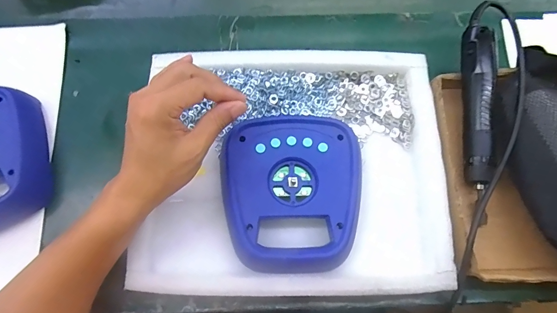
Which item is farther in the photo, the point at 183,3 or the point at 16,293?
the point at 183,3

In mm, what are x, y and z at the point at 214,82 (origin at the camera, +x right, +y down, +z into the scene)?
(-59, -69, 302)

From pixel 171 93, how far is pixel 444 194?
0.32 meters

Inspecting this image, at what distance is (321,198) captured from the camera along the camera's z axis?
0.36m

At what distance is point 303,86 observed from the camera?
0.43m

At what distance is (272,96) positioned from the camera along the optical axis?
41.7cm

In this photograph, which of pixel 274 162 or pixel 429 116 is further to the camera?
pixel 429 116

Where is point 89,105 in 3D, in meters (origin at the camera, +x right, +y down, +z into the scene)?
(-0.264, -0.071, 0.445)

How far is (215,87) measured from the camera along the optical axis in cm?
30.2

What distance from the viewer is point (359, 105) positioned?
1.400ft

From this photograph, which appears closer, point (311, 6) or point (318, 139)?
point (318, 139)

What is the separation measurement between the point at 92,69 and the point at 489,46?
53.2 centimetres

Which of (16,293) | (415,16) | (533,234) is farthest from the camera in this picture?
(415,16)

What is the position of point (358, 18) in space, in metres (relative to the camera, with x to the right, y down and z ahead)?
(0.119, -0.208, 0.500)

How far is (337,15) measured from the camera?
1.631 feet

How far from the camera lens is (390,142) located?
422mm

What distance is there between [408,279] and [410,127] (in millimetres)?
184

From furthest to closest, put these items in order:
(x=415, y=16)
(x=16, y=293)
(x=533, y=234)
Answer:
(x=415, y=16), (x=533, y=234), (x=16, y=293)

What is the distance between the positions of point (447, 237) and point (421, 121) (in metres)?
0.14

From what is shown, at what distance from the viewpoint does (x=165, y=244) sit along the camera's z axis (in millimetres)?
368

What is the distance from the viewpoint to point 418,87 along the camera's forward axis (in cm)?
42.7

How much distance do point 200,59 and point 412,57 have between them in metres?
0.27

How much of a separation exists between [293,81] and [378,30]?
0.568 ft
